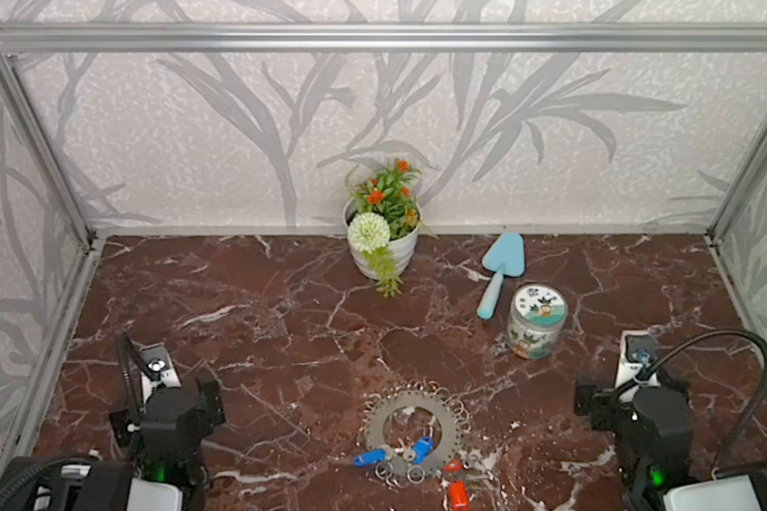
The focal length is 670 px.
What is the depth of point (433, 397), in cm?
101.5
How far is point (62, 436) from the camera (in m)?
0.98
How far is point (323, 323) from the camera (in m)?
1.11
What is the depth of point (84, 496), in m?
0.50
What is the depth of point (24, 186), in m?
1.10
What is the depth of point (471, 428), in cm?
97.6
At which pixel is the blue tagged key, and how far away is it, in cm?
(422, 449), 96.1 cm
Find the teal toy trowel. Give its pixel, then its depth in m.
(506, 255), 1.194 m
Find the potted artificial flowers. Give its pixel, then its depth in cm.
(381, 215), 105.1 cm
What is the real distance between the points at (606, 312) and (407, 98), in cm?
48.8
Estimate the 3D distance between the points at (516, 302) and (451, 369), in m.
0.14
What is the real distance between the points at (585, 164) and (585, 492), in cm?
57.5
